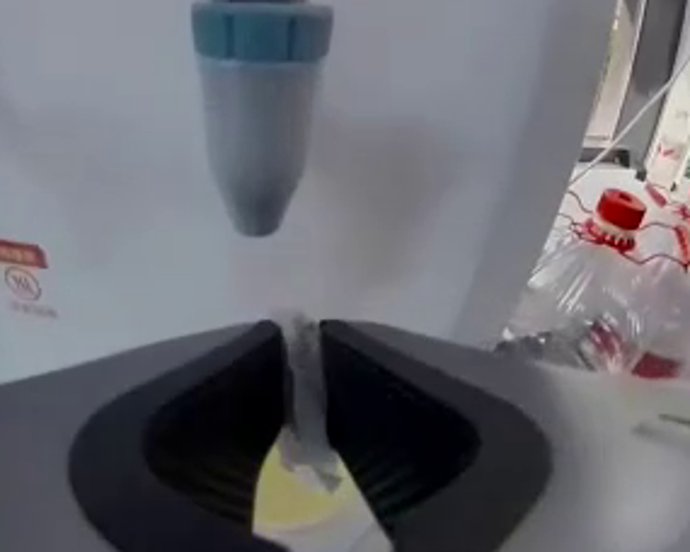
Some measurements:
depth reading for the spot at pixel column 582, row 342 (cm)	47.3
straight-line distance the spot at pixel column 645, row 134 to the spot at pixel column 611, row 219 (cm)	75.6
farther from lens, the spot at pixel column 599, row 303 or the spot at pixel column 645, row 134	spot at pixel column 645, row 134
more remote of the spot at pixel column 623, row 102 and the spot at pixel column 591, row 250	spot at pixel column 623, row 102
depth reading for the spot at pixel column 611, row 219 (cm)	41.8
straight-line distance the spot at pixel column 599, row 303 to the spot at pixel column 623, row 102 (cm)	83.4
